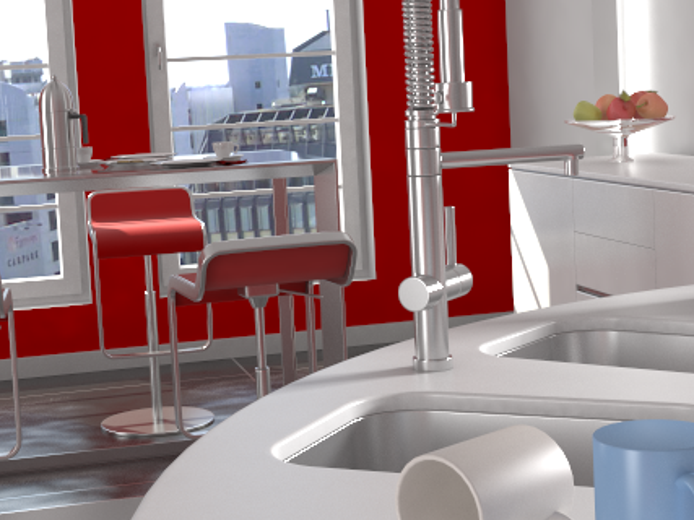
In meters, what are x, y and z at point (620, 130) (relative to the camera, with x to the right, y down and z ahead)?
(0.97, -0.46, 5.13)

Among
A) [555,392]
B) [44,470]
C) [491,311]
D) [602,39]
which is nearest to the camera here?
[555,392]

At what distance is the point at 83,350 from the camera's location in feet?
20.9

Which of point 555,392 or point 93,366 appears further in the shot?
point 93,366

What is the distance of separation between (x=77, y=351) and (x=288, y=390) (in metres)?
4.83

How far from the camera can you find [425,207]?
5.58 ft

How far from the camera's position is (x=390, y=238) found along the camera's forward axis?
6664 mm

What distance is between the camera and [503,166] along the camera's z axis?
22.2ft

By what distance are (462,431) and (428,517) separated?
595mm

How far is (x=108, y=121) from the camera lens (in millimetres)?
6276

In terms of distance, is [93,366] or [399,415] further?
[93,366]

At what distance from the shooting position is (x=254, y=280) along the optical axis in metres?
3.57

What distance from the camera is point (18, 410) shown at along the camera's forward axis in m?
3.77

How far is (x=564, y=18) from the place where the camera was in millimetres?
6046

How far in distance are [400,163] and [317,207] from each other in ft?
7.96

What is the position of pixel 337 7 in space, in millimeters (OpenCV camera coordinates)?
(-45, -1162, 6589)

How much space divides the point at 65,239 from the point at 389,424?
4.95 meters

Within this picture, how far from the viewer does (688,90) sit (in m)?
5.50

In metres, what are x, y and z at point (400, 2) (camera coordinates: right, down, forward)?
(0.25, -1.18, 6.55)

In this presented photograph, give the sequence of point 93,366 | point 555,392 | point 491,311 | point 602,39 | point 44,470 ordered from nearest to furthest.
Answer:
1. point 555,392
2. point 44,470
3. point 602,39
4. point 93,366
5. point 491,311

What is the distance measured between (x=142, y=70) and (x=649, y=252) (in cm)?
273

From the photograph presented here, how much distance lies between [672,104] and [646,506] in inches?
194

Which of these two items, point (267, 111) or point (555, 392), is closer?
point (555, 392)
